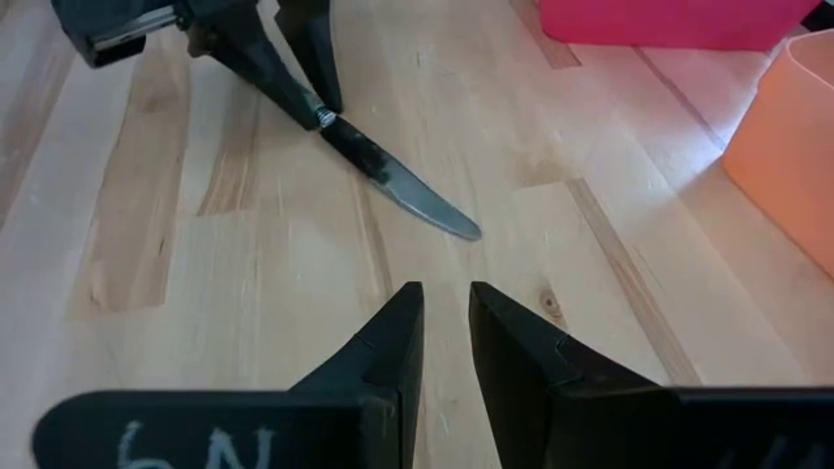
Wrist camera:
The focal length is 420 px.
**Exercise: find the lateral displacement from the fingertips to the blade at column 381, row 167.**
Maybe 28 mm left.

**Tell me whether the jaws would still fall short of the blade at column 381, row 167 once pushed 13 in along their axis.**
nope

